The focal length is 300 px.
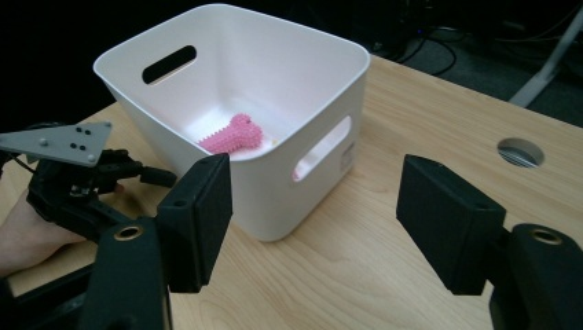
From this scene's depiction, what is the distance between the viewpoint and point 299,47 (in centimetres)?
33.8

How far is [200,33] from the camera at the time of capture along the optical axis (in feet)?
1.315

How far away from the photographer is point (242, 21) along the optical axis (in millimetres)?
375

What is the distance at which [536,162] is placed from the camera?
1.194ft

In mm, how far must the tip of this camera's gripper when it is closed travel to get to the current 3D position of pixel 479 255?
57

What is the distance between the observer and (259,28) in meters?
0.363

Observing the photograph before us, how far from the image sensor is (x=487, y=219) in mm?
68

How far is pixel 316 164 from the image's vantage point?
0.271m

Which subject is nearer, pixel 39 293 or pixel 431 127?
pixel 39 293

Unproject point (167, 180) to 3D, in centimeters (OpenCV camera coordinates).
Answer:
(-15.4, 2.0, 37.1)

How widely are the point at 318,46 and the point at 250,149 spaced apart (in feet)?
0.521

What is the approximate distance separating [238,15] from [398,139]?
0.260m

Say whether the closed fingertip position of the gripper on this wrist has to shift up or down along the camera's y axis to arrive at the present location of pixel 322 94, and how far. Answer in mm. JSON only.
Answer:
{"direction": "up", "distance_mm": 90}

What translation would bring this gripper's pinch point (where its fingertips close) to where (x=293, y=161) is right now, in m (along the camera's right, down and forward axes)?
(-0.007, -0.009, 0.121)

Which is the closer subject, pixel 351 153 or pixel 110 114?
pixel 351 153

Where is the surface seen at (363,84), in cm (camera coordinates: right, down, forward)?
(6.5, -7.1, 26.5)

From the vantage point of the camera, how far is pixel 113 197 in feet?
1.254

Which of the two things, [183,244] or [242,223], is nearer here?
[183,244]

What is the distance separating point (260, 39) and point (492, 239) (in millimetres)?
361

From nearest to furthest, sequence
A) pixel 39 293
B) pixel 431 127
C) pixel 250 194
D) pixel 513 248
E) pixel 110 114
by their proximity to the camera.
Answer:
pixel 513 248
pixel 250 194
pixel 39 293
pixel 431 127
pixel 110 114

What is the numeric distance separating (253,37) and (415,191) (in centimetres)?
34.6

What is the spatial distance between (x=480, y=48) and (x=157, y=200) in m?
1.867

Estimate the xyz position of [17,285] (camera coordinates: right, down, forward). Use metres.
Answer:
(-0.294, 0.129, 0.319)

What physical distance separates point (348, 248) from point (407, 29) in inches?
67.55

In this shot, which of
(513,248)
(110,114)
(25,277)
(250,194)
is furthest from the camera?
(110,114)

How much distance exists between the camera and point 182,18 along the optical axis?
37.5 centimetres

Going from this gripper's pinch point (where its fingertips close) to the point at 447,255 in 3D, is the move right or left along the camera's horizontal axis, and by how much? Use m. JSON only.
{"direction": "right", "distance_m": 0.032}
